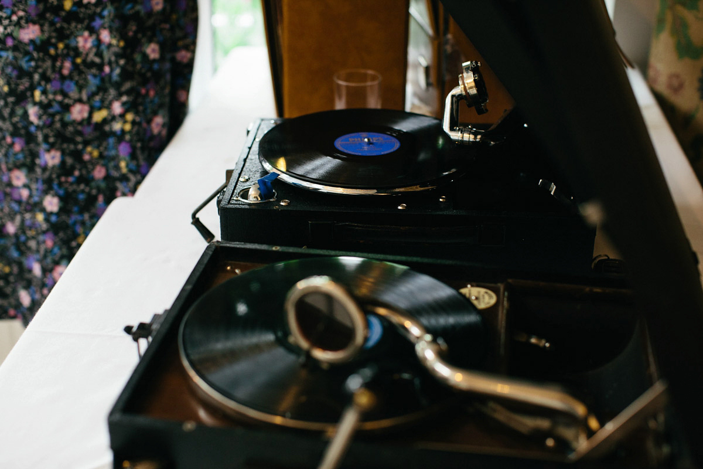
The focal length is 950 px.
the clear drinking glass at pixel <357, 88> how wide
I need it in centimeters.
6.9 cm
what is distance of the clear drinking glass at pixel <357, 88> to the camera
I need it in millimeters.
1430 mm
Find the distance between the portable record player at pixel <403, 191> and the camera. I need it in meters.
1.027 m
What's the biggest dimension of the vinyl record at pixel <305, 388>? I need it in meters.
0.254 m
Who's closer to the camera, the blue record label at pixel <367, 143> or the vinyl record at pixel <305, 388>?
the vinyl record
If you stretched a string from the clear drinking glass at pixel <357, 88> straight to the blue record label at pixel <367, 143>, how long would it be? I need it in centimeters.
30.6 cm
